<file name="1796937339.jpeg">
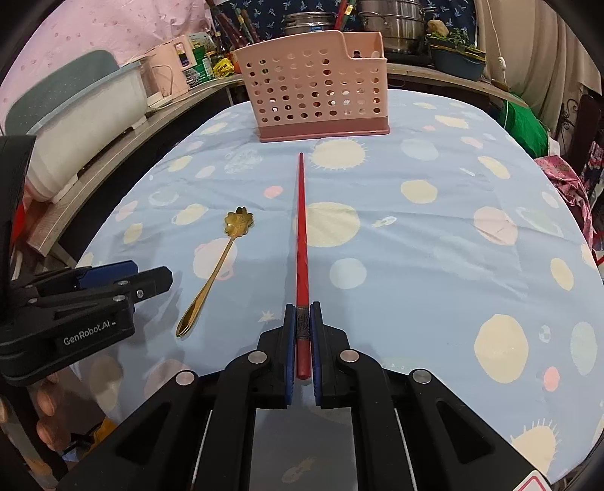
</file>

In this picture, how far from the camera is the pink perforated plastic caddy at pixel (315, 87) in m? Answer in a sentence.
The depth is 0.232 m.
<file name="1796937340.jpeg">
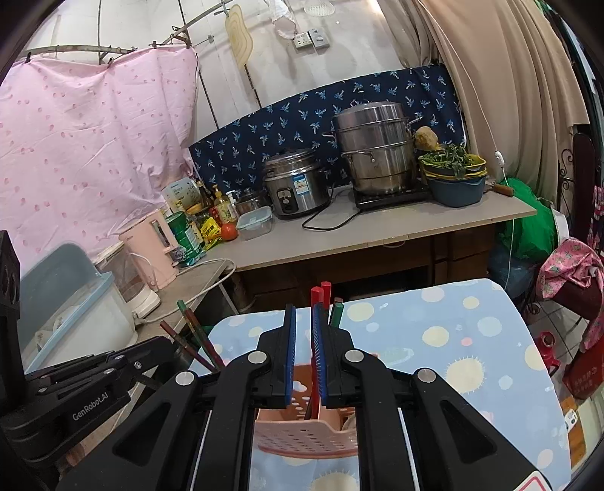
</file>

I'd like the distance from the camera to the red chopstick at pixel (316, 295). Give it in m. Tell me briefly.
Somewhere near 0.162 m.
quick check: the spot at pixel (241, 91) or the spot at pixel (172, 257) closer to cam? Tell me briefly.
Closer: the spot at pixel (172, 257)
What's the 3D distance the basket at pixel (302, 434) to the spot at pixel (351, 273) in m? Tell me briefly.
0.660 m or so.
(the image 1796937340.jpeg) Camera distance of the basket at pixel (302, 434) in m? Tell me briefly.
0.173 m from the camera.
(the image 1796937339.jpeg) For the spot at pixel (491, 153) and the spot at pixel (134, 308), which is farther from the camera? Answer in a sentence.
The spot at pixel (491, 153) is more distant.
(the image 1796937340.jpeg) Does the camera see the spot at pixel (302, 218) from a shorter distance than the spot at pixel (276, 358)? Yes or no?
No.
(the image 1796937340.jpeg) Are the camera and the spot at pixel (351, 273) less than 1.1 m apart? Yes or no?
Yes.
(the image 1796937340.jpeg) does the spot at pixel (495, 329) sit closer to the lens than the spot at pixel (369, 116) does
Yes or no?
Yes.
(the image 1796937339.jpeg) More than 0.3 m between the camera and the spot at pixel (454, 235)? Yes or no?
No.
